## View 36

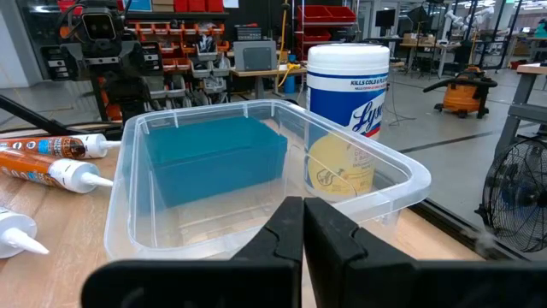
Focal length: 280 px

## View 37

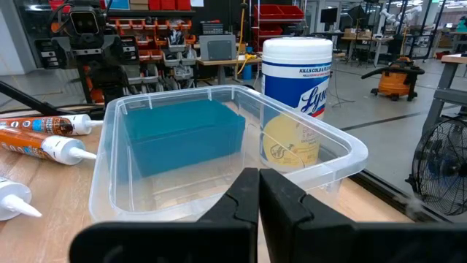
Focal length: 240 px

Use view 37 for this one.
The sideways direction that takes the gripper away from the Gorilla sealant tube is right.
